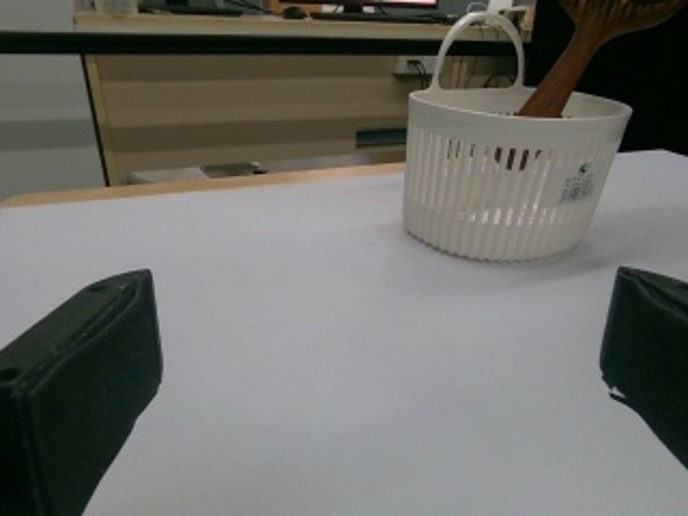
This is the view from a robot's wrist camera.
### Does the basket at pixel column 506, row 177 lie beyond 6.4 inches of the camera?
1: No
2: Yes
2

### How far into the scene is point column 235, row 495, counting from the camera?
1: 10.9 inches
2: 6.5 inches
2

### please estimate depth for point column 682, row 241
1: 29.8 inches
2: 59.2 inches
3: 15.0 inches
3

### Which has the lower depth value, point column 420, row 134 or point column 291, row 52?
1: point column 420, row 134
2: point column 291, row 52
1

